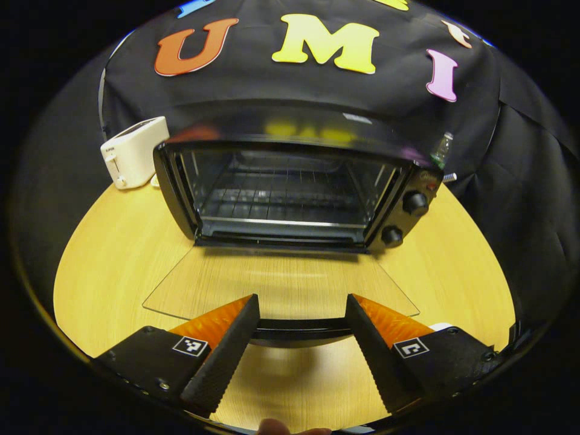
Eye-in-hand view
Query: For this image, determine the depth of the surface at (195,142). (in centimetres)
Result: Depth: 15.1 cm.
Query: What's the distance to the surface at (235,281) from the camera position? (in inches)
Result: The depth is 9.3 in.
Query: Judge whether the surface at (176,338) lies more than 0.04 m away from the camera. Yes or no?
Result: Yes
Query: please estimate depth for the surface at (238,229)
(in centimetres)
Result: Around 25.4 cm.
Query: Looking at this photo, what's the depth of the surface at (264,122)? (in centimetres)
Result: Estimated at 19.5 cm.
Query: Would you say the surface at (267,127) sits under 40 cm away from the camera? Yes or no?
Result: Yes
